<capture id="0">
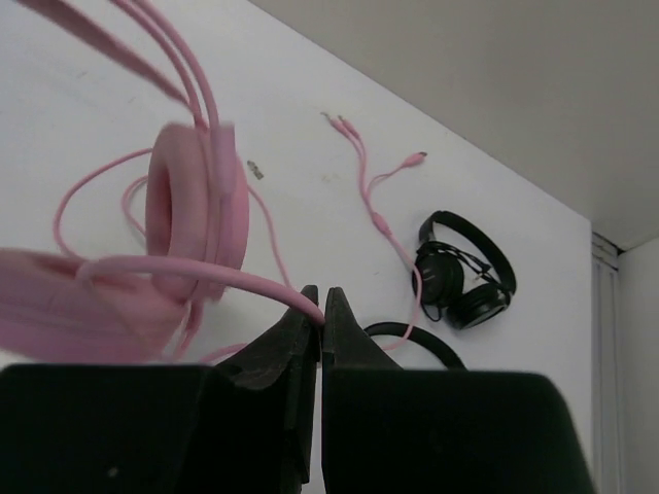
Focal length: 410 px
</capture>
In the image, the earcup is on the right.
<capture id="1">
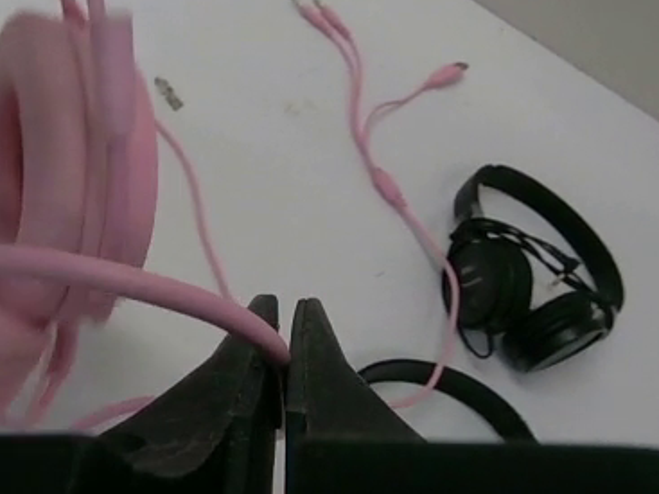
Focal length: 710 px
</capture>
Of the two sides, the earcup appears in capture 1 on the right.
